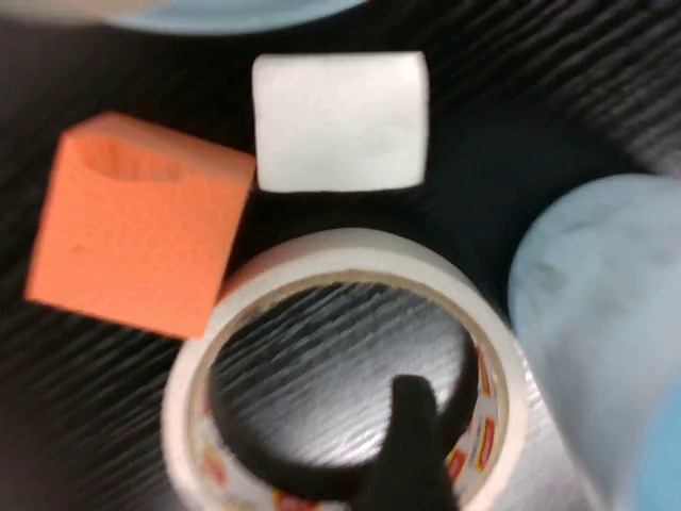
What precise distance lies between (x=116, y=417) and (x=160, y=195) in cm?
8.5

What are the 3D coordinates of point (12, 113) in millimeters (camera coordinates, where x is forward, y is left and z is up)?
(165, 84, 38)

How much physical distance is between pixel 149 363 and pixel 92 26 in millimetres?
92

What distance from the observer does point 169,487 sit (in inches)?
7.78

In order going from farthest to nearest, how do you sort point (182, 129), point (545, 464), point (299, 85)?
point (545, 464) → point (182, 129) → point (299, 85)

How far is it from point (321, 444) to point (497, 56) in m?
0.122

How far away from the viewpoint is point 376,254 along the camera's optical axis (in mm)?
159

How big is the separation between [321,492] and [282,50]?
0.129m

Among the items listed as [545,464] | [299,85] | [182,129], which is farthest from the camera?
[545,464]

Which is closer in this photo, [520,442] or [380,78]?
[380,78]

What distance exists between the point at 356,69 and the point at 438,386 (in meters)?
0.100

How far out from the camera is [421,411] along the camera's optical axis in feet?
0.320

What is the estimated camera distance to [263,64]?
14.0cm

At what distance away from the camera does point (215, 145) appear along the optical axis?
163 mm

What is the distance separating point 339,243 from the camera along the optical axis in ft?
0.529

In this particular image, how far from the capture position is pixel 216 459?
18.8 cm

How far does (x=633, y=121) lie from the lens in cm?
18.0

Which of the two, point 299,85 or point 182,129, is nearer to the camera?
point 299,85

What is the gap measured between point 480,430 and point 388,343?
3.6 centimetres

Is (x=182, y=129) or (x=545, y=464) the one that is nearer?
(x=182, y=129)

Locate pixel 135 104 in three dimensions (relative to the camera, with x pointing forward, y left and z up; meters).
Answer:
(0.165, 0.053, 0.040)

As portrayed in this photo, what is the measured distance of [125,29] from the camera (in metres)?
0.160

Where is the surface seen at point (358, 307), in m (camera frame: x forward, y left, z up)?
(0.186, -0.004, -0.013)
